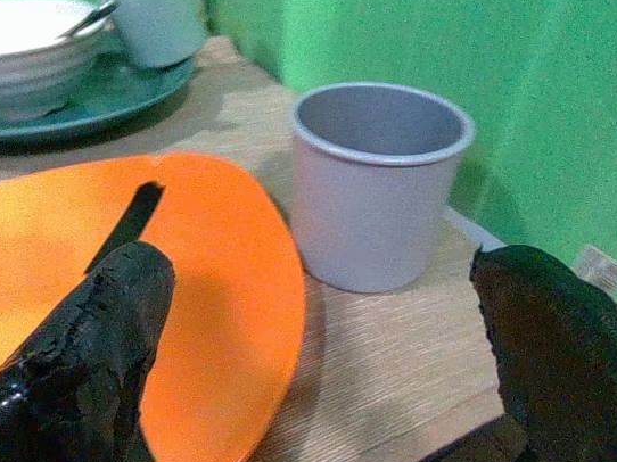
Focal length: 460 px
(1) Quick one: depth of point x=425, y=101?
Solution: Point x=425, y=101 sits about 22.0 centimeters away.
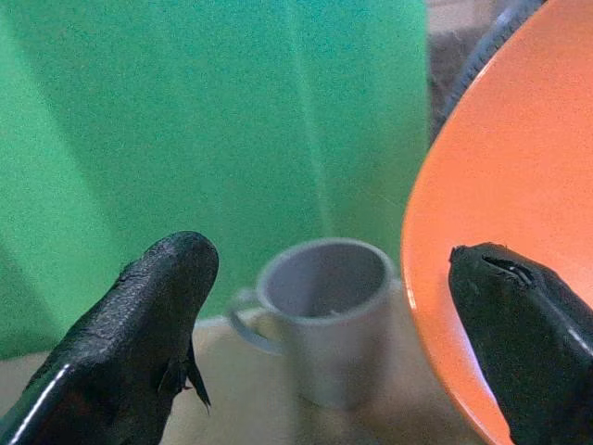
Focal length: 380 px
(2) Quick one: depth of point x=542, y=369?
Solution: Point x=542, y=369 sits about 6.7 centimeters away.
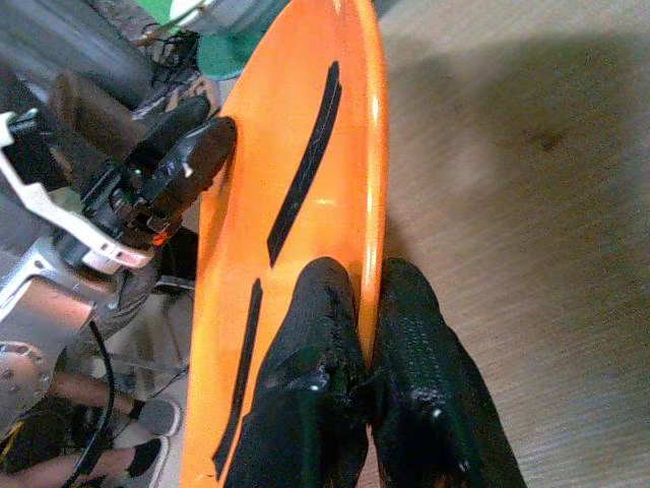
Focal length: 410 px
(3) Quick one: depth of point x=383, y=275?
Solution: Point x=383, y=275 sits about 8.1 centimeters away.
